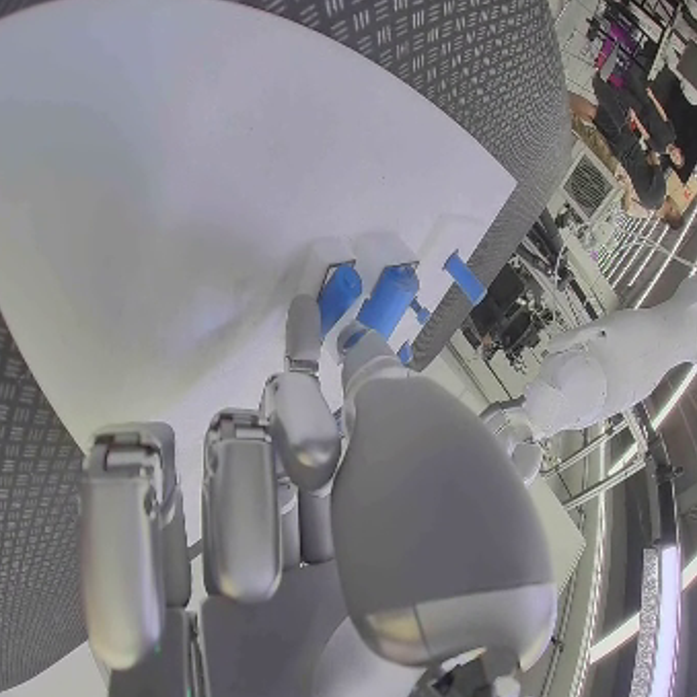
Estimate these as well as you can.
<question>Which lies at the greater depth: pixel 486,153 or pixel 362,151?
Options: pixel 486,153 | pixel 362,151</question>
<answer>pixel 486,153</answer>
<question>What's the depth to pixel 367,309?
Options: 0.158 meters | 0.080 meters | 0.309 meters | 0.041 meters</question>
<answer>0.158 meters</answer>
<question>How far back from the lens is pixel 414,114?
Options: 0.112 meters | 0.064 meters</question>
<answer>0.112 meters</answer>
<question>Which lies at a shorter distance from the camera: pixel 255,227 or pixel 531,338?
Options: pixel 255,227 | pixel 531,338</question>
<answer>pixel 255,227</answer>
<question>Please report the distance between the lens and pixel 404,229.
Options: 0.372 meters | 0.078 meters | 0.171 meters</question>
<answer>0.171 meters</answer>
